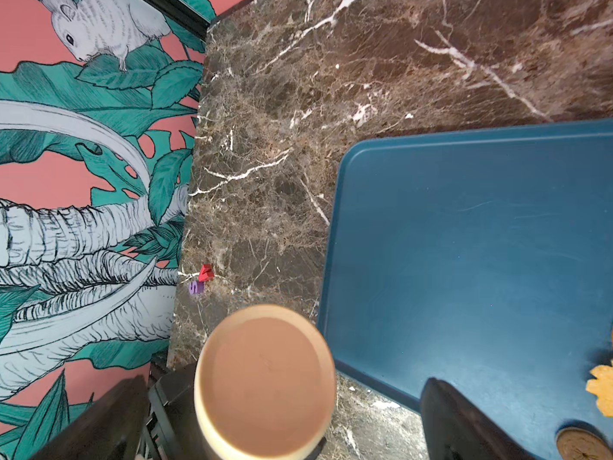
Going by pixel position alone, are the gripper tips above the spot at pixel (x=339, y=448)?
Yes.
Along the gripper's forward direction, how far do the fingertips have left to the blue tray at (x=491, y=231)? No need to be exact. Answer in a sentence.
Along the gripper's pointing direction, the blue tray lies ahead of the fingertips by 18 cm.
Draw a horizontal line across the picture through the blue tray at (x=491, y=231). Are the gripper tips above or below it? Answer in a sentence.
The gripper tips appear below the blue tray at (x=491, y=231) in the picture.
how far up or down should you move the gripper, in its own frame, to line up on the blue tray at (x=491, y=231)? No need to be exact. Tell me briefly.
It's 4 cm down.
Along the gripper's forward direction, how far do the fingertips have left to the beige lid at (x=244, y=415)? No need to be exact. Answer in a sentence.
Along the gripper's pointing direction, the beige lid lies ahead of the fingertips by 3 cm.
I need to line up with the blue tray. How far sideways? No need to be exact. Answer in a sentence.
Measured left/right from the fingertips, the blue tray sits 20 cm right.
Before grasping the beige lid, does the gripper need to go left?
yes
